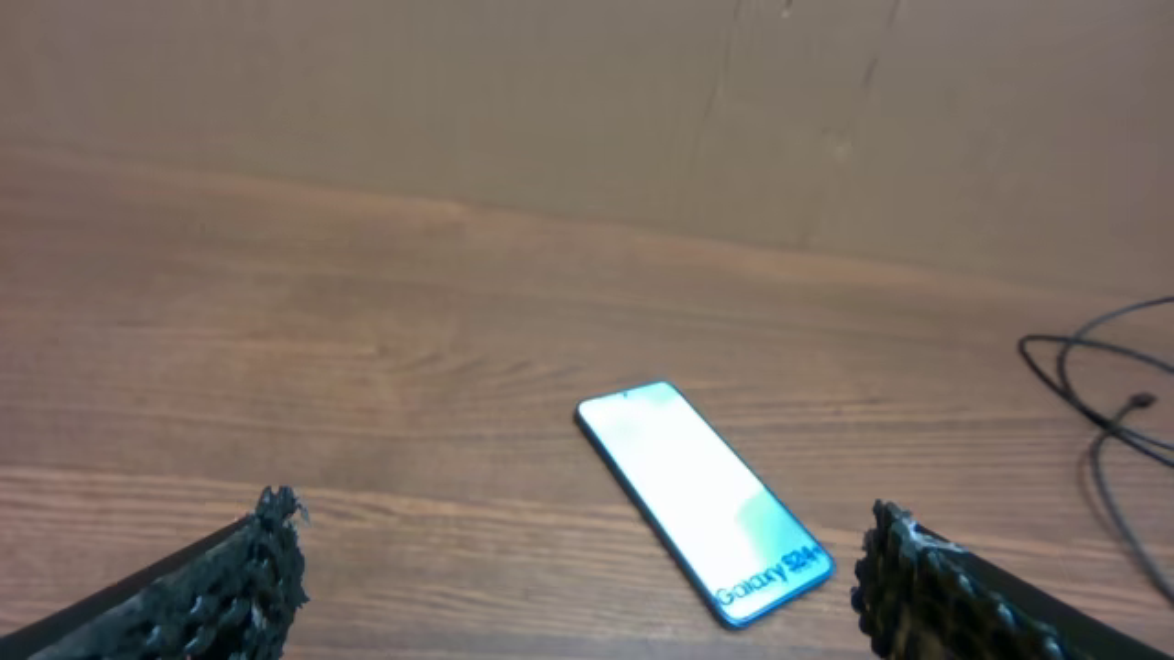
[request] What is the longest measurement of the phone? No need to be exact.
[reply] roughly 15 centimeters
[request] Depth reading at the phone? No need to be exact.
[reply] roughly 30 centimeters
